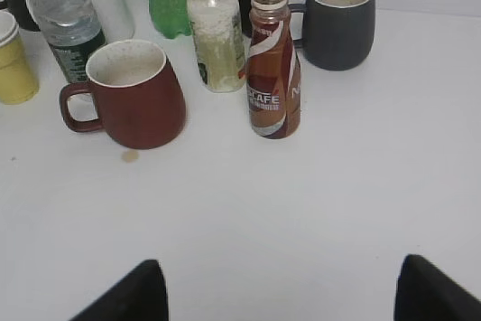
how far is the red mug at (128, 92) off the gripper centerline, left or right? left by 14 cm
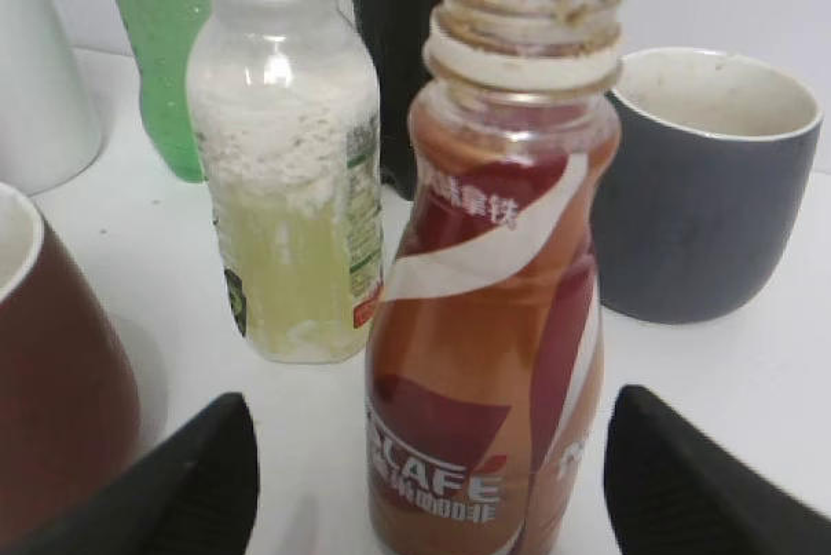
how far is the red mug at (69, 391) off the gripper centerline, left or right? left by 9 cm
